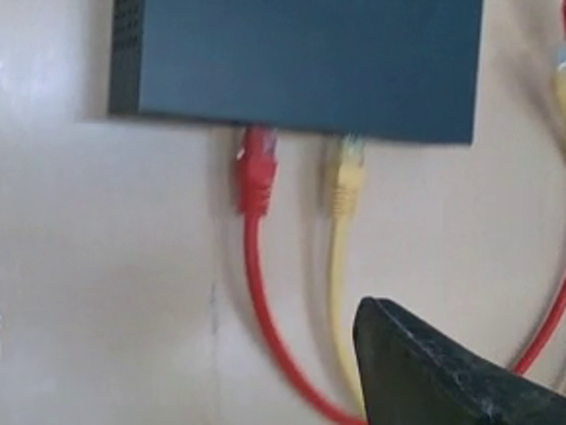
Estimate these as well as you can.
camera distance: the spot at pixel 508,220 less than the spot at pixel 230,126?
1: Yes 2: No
2
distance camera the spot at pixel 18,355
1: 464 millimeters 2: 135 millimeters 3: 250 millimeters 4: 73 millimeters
3
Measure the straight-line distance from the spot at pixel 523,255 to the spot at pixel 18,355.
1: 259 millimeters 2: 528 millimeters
1
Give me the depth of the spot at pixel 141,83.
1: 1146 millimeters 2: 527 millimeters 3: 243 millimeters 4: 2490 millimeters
3
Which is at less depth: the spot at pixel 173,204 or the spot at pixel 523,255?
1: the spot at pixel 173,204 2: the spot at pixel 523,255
1
